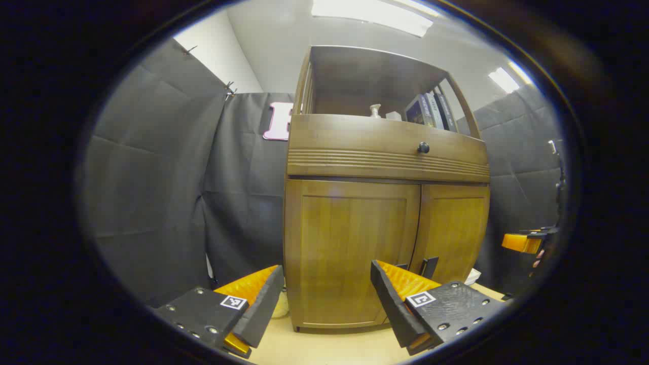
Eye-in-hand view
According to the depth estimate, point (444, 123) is 46.3 centimeters from the camera.
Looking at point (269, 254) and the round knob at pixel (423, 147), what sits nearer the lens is the round knob at pixel (423, 147).
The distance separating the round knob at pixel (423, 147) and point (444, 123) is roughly 34.6 centimeters.
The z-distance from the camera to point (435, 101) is 47.5 centimeters.
